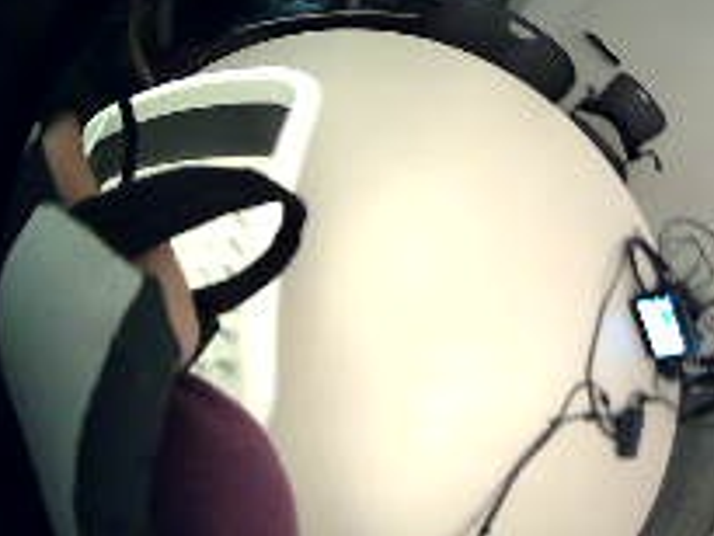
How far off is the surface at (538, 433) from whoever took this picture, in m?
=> about 0.220 meters
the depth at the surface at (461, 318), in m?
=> about 0.256 meters
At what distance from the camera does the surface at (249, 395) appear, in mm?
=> about 149 millimeters
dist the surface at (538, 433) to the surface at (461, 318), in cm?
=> about 17.5 centimeters
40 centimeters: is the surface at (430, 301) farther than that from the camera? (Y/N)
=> N
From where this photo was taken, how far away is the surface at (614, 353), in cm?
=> about 25.8 centimeters
